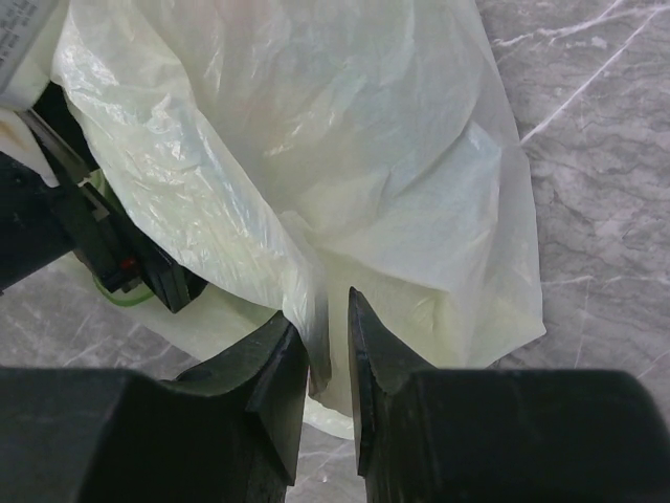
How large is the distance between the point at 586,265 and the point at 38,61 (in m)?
0.273

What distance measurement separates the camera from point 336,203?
23.5cm

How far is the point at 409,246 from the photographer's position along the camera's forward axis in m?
0.230

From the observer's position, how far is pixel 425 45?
233mm

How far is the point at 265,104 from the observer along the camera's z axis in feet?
0.770

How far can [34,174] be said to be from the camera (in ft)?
0.503

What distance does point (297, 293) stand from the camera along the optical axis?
0.126 meters

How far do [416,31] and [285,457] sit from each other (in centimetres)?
23.0

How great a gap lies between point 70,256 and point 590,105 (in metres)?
0.373

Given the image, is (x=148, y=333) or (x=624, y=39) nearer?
(x=624, y=39)

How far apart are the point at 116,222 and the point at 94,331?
171mm

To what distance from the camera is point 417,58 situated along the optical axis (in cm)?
23.3

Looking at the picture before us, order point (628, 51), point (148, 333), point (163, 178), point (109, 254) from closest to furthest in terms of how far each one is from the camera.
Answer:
point (163, 178) → point (109, 254) → point (628, 51) → point (148, 333)

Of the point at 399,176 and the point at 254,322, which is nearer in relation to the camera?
the point at 399,176

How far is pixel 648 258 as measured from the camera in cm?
22.7

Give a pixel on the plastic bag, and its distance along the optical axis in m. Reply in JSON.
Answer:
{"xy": [366, 157], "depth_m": 0.236}

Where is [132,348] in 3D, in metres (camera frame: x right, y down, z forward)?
(-0.156, 0.073, 0.302)

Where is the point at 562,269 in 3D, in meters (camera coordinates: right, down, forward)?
(0.127, 0.012, 0.236)
